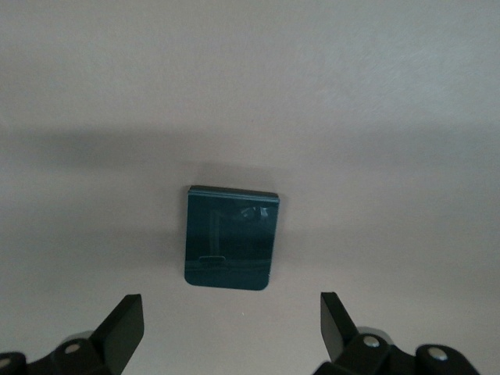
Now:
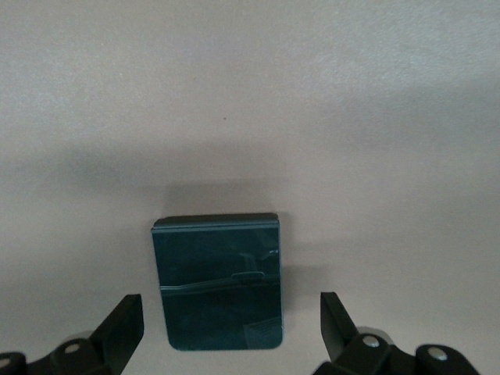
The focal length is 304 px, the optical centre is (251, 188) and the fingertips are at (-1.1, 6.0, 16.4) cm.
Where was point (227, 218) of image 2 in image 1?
[241, 192]
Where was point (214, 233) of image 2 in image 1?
[231, 200]
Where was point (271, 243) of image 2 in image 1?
[271, 213]
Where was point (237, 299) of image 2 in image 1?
[240, 251]
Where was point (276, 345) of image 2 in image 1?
[262, 288]
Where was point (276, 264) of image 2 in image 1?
[272, 229]
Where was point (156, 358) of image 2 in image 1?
[172, 288]
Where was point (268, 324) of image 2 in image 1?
[260, 271]
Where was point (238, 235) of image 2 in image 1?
[249, 204]
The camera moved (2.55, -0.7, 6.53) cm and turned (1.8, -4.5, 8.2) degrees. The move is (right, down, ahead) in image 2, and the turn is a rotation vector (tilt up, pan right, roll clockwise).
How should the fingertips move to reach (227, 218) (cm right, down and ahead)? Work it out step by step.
Match in image 1: (241, 192)
Lens distortion: small
Without the rotation = (241, 192) rotated by (-1.8, 4.5, -8.2) degrees = (266, 201)
Disparity in x = 266 − 227 = 39 px
Pixels from centre = 266 − 251 = 15 px
Depth = (focal length × move right − pixels from centre × move ahead) / disparity = (304 × 2.55 − 15 × 6.53) / 39 = (775.2 − 97.95) / 39 = 677.25 / 39 = 17.4 cm
Right of the camera = (x − centre x) × depth / focal length = (227 − 251) × 17.4 / 304 = -1.4 cm
Down from the camera = (y − centre y) × depth / focal length = (218 − 188) × 17.4 / 304 = 1.7 cm
From the fingertips = (right, down, depth) − fingertips = (-1.4, 1.7, 17.4) − (-1.1, 6.0, 16.4) = (-0.3, -4.3, 1.0) cm
Between the fingers? no
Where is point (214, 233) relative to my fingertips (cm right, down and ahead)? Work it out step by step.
Match in image 1: (231, 200)
Lens distortion: small
Without the rotation = (231, 200) rotated by (-1.8, 4.5, -8.2) degrees = (257, 211)
Disparity in x = 257 − 214 = 43 px
Pixels from centre = 257 − 251 = 6 px
Depth = (focal length × move right − pixels from centre × move ahead) / disparity = (304 × 2.55 − 6 × 6.53) / 43 = (775.2 − 39.18) / 43 = 736.02 / 43 = 17.1 cm
Right of the camera = (x − centre x) × depth / focal length = (214 − 251) × 17.1 / 304 = -2.1 cm
Down from the camera = (y − centre y) × depth / focal length = (233 − 188) × 17.1 / 304 = 2.5 cm
From the fingertips = (right, down, depth) − fingertips = (-2.1, 2.5, 17.1) − (-1.1, 6.0, 16.4) = (-1.0, -3.5, 0.7) cm
Between the fingers? no
